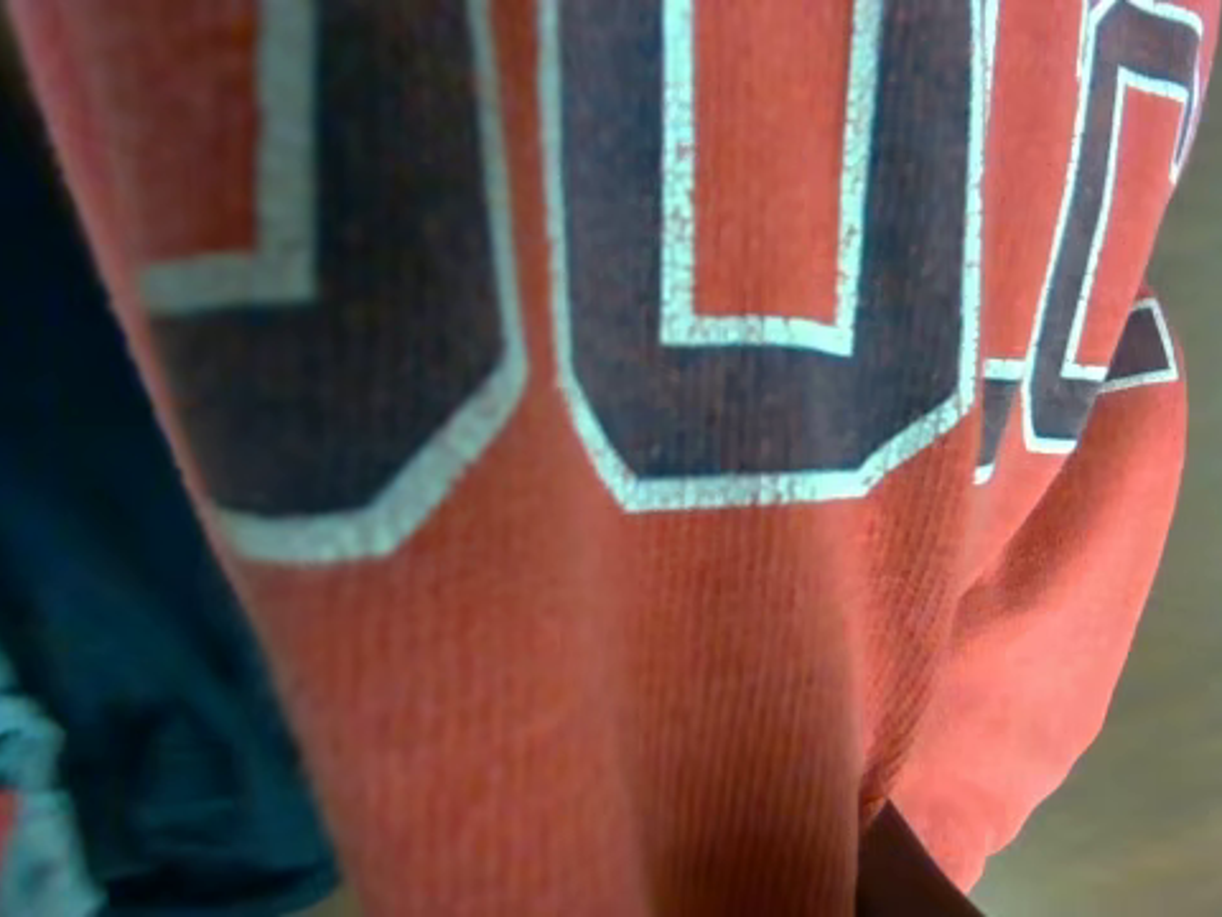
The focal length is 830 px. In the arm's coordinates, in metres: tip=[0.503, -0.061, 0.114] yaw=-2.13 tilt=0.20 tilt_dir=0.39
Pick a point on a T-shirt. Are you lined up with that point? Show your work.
T-shirt: pixel (645, 317)
Where the gripper would land: (796, 441)
Offset right in the image ≈ -0.003 m
Offset up in the image ≈ 0.054 m
Image right, in the arm's axes = (cos(yaw), sin(yaw)) = (cos(-2.13), sin(-2.13)) = (-0.531, -0.848)
Image up, in the arm's axes = (-sin(yaw), cos(yaw)) = (0.848, -0.531)
Move = offset right × image right + offset up × image up = -0.003 × (-0.531, -0.848) + 0.054 × (0.848, -0.531) = (0.047, -0.026) m
New position = tip + move = (0.503, -0.061) + (0.047, -0.026) = (0.550, -0.087) m
Distance to move = √(0.047² + (-0.026)²) = 0.054 m
Lined up (within 0.02 m)? 0.054 ≥ 0.02, so no
